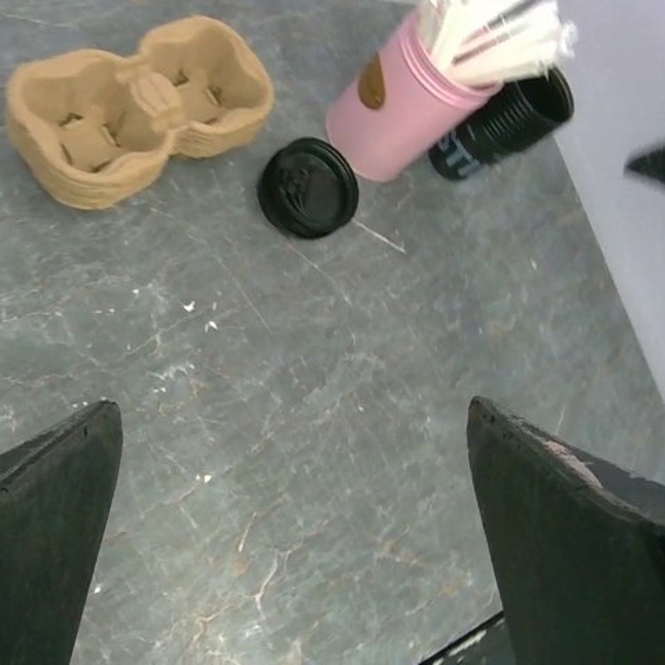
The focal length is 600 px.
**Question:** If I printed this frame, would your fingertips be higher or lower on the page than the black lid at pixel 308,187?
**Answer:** Lower.

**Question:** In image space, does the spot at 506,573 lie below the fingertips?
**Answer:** Yes.

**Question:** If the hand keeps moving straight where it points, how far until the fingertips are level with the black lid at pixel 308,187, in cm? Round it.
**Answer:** 39

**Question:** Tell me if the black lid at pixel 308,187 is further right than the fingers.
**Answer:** Yes.

